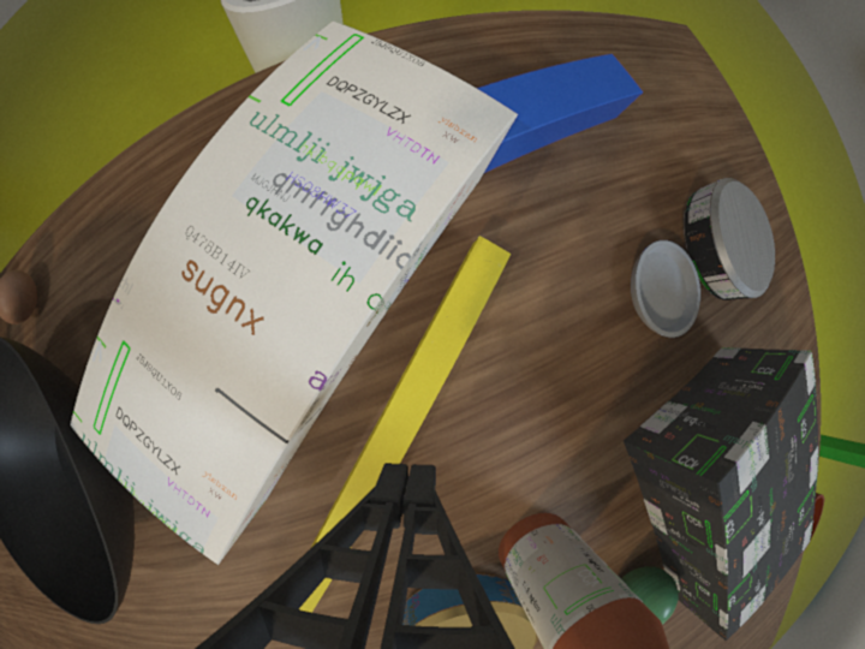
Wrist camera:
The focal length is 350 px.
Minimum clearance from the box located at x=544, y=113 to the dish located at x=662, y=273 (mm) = 83
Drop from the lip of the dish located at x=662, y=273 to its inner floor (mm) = 8
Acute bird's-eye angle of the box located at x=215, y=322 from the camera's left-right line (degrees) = 56
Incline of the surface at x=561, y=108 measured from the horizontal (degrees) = 0
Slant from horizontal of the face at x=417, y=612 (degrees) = 90
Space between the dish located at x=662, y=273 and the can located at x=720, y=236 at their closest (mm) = 6
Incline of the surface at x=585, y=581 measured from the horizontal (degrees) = 90
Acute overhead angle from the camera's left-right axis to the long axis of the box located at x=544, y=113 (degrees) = 31
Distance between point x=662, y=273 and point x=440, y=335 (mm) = 150
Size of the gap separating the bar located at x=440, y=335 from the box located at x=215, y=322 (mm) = 17
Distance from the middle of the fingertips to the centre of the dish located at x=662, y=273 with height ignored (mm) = 176
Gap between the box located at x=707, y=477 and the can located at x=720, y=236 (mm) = 34
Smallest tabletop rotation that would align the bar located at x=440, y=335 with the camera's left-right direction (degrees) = 62
